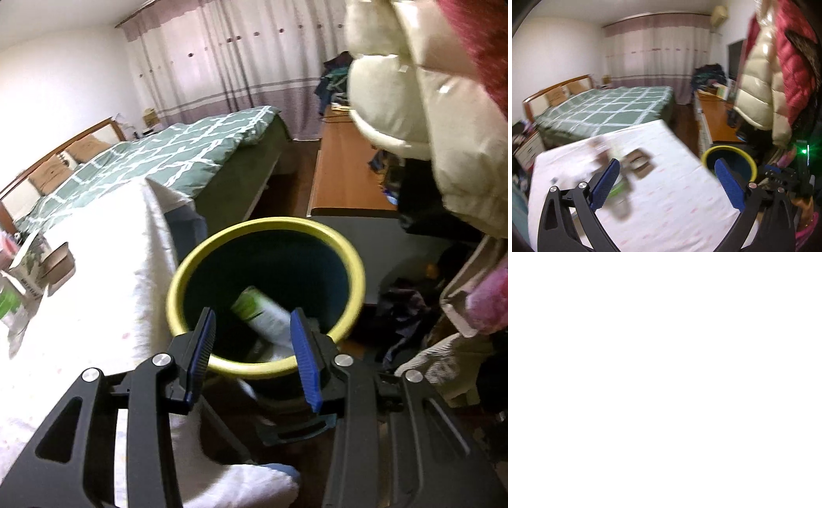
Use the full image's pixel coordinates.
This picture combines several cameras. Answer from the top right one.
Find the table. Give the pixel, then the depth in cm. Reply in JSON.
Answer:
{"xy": [667, 203], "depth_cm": 23.6}

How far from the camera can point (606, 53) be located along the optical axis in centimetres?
268.7

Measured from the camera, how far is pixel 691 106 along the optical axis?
3.04 meters

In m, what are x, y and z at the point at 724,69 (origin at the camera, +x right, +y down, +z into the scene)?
(1.230, -1.221, 2.063)

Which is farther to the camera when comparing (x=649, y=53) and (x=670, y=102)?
(x=649, y=53)

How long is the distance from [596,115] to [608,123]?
33.9cm

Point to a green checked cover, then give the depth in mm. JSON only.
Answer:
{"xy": [609, 108], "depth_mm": 1310}

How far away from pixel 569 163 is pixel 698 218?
447mm

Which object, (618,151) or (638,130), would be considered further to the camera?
(638,130)

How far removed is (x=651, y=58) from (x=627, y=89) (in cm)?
124.3

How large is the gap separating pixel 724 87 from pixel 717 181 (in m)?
1.65

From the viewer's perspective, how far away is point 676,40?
239.0 cm

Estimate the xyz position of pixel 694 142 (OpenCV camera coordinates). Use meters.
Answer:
(0.419, 0.217, 1.748)

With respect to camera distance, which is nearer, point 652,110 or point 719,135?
point 719,135

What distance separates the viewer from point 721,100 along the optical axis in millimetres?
1549

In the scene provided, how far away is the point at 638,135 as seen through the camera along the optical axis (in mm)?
466

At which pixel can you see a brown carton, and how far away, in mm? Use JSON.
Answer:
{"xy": [641, 162], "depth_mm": 336}

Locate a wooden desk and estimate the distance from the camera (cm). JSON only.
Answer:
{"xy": [717, 120], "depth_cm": 100.2}

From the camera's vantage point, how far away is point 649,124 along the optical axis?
0.52 metres

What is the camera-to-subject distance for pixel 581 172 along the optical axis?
29.6 cm

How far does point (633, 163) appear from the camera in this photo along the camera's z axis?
1.085 feet
